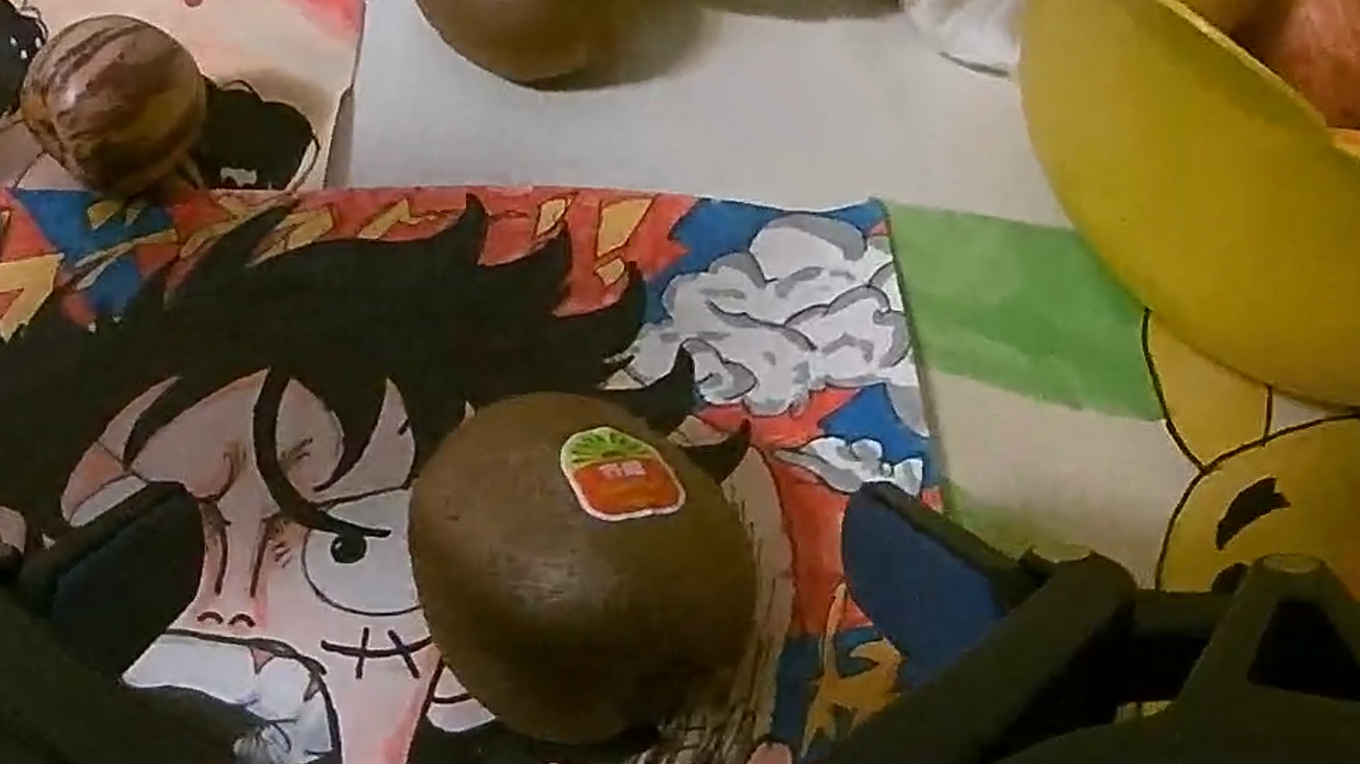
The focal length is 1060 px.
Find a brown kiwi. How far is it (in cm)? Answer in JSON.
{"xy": [585, 574], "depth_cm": 15.9}
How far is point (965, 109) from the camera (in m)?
0.297
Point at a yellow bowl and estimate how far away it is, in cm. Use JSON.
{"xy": [1219, 284], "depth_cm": 19.7}
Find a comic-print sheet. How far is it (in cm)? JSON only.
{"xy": [256, 339], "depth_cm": 24.2}
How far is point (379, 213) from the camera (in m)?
0.268
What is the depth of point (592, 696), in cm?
15.9
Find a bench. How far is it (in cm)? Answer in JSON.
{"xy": [653, 115], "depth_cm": 30.2}
